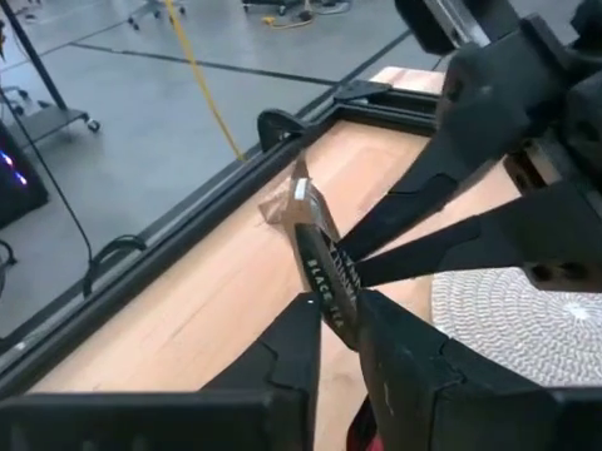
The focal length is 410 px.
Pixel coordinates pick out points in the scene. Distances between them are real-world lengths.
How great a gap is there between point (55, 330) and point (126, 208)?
1.748m

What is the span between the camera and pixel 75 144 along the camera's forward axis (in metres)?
2.527

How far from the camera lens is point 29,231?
1932 mm

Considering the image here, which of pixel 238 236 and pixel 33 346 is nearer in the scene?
pixel 33 346

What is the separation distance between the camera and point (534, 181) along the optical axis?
0.405 ft

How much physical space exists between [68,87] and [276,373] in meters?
3.978

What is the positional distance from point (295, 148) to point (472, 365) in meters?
0.439

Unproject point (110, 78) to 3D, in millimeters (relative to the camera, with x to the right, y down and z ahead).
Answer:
(-1582, -1225, 3353)

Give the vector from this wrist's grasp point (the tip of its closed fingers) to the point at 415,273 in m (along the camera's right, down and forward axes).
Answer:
(0.025, -0.006, 0.011)

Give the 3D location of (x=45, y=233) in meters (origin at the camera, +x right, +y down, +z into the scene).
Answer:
(-1.209, 0.039, 1.896)

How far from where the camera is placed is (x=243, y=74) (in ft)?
9.793

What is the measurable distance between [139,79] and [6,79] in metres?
1.141

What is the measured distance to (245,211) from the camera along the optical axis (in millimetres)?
427

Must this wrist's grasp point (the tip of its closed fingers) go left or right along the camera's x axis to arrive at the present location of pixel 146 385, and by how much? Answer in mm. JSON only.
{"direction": "left", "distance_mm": 122}

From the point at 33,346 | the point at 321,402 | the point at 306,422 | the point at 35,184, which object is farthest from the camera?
the point at 35,184

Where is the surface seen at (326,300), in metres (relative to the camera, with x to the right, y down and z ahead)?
(0.007, 0.021, 0.115)

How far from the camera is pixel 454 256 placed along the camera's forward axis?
0.380 feet

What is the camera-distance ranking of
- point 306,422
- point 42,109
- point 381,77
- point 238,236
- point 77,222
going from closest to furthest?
point 306,422 < point 238,236 < point 381,77 < point 77,222 < point 42,109

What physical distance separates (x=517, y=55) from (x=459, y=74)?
0.015 metres

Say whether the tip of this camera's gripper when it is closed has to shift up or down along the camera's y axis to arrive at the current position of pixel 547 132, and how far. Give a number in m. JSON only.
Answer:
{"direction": "up", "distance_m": 0.047}

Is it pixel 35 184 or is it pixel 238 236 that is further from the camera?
pixel 35 184

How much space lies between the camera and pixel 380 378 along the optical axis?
0.084m

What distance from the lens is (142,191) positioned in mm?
2030

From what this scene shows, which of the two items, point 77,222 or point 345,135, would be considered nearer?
point 345,135

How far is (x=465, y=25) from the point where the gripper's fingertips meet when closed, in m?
0.097

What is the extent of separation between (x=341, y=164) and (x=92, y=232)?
5.576 ft

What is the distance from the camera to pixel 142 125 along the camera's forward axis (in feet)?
8.513
